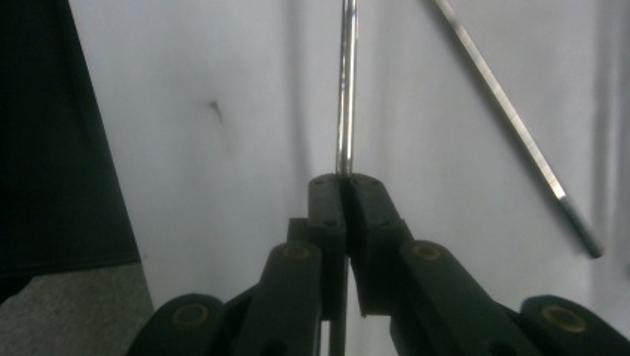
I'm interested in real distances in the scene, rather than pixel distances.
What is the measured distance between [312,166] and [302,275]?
8.3 cm

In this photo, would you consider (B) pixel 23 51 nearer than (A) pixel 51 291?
Yes

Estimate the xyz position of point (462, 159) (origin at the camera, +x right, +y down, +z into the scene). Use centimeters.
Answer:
(6.8, -0.9, 14.8)

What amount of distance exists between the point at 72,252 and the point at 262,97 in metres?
0.247

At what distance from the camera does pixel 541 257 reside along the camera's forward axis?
0.525ft

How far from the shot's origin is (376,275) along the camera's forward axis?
7.5 cm

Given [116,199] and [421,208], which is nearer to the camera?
[421,208]

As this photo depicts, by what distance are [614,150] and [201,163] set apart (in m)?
0.193

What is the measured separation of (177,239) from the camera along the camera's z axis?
14.3 cm

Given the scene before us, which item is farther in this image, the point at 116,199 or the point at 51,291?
the point at 51,291

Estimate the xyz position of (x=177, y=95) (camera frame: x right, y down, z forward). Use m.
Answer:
(-0.056, -0.034, 0.132)

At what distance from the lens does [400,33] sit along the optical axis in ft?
0.446

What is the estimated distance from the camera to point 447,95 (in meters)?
0.142

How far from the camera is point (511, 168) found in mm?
151

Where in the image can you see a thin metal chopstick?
(345, 89)

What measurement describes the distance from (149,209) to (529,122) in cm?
17.5

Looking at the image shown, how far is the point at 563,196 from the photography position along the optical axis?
0.155m

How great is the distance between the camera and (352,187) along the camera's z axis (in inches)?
3.71
